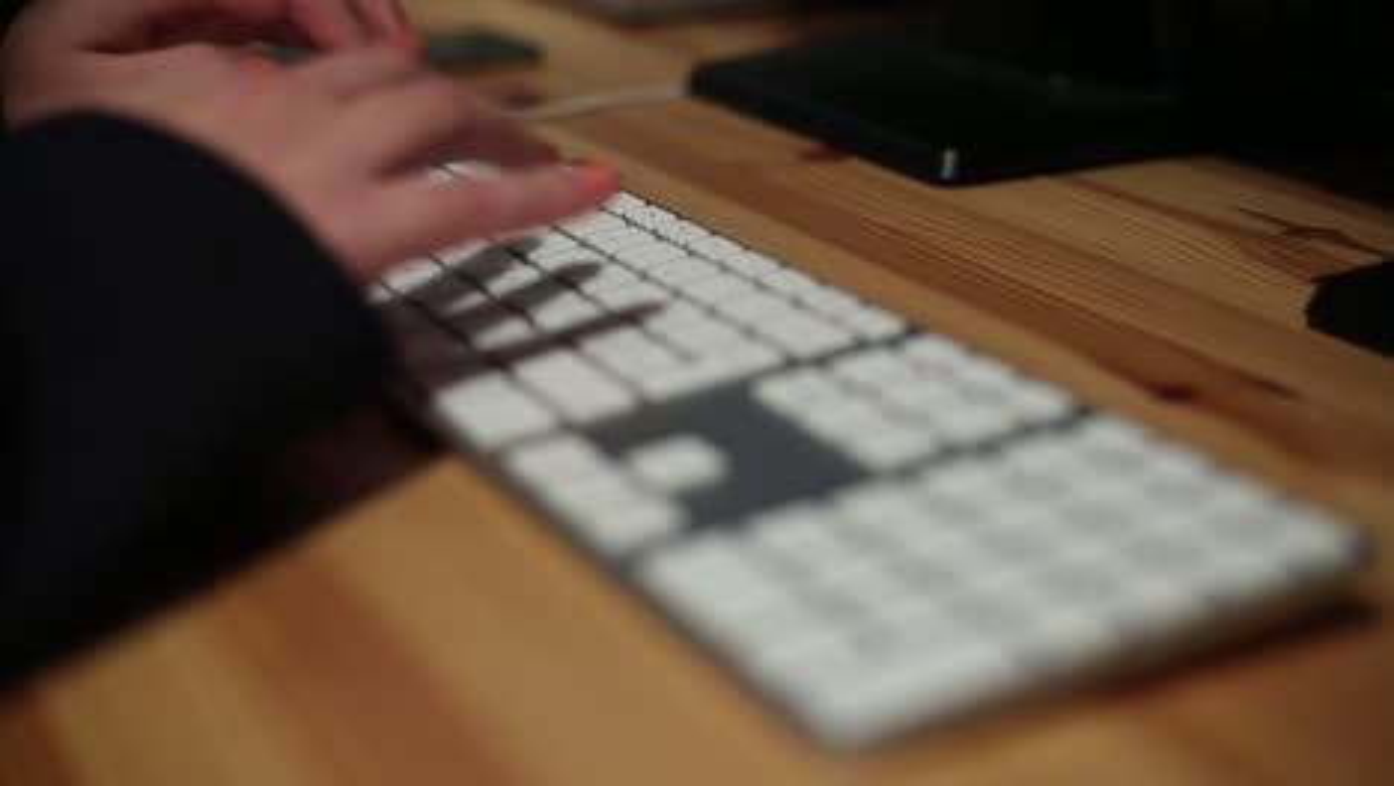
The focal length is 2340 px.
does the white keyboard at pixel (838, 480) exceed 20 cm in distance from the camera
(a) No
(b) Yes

(b)

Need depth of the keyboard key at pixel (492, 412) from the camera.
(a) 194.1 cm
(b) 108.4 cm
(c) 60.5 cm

(c)

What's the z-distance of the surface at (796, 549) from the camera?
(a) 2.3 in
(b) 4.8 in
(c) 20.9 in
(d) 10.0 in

(c)

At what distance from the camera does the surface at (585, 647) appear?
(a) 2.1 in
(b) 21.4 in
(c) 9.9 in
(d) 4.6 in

(b)

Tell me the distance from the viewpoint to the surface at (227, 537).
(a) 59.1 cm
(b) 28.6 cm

(a)

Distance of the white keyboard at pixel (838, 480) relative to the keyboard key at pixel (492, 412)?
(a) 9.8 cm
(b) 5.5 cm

(a)

